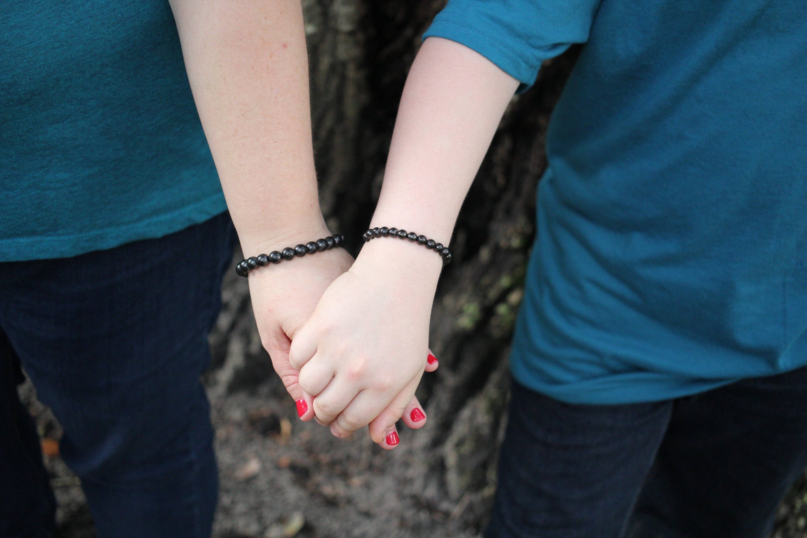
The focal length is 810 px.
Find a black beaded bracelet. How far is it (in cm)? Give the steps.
Pixel: (289, 253)
Edge pixels: (236, 269), (344, 238)
Span in pixels = sqrt((344 - 236)^2 + (269 - 238)^2) = 112 px
Actual span: about 6.5 cm
Depth = focal length * actual span / span in pixels = 810 * 6.5 / 112 = 47.0 cm
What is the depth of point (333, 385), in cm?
44.1
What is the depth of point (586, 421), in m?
0.60
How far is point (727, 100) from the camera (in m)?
0.48
